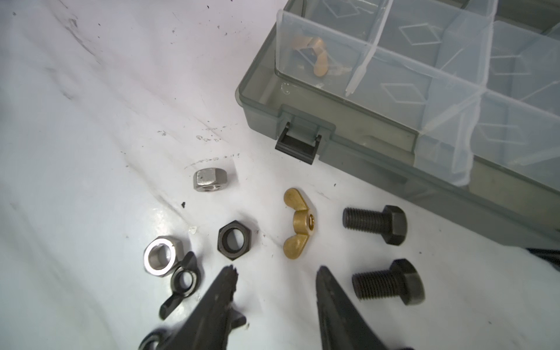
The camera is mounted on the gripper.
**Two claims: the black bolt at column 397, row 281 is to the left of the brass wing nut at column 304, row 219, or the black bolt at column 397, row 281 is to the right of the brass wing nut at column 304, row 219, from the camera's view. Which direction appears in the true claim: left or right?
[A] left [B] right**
B

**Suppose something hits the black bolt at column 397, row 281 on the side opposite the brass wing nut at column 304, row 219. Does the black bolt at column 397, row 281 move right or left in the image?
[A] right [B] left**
B

